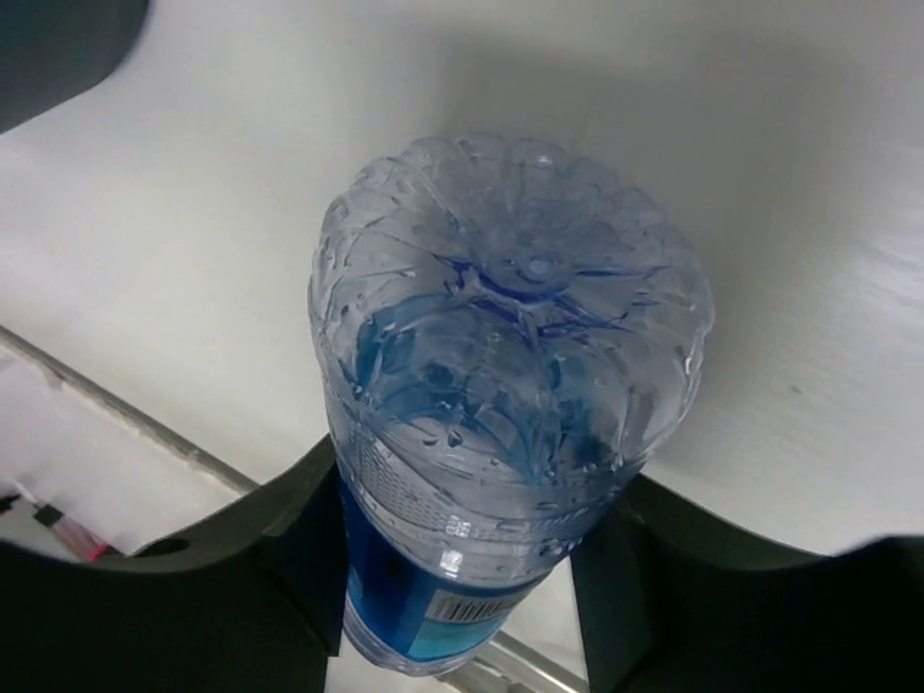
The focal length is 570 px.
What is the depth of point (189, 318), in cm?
22.3
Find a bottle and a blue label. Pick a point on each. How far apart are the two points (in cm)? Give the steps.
Bottle: pixel (511, 309), depth ≈ 9.1 cm
Blue label: pixel (428, 617), depth ≈ 11.1 cm
Gap across the image ≈ 6.1 cm
Depth gap = 11.1 - 9.1 = 2.0 cm
Straight-line distance = sqrt(gap across the image^2 + depth gap^2) = sqrt(6.1^2 + 2.0^2) = 6.4 cm
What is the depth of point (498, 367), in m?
0.085
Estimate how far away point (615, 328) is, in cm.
9.4
